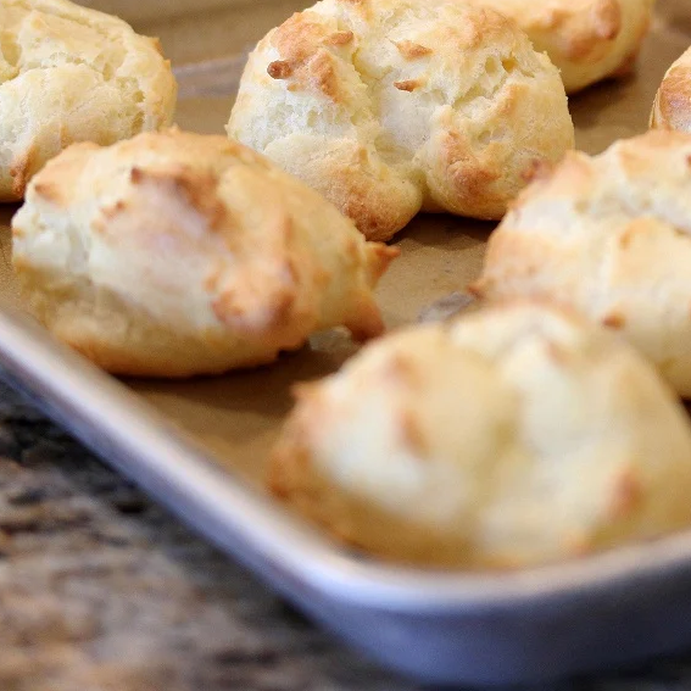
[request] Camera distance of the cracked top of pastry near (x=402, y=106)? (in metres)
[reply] About 0.620 metres
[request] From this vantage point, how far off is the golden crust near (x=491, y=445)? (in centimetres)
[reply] About 46.9 centimetres
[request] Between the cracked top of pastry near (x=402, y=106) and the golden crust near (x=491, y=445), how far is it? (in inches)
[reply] About 6.4 inches
